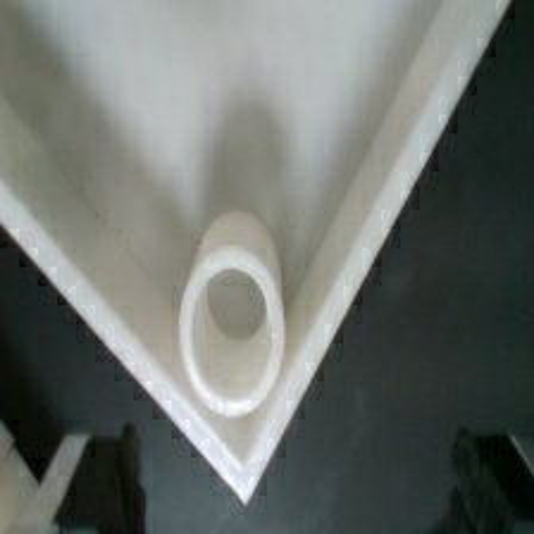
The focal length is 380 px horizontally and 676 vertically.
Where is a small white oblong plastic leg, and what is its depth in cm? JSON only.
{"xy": [232, 377], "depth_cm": 12.4}
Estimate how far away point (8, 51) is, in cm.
12.6
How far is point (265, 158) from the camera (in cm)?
13.6
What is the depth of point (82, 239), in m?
0.12
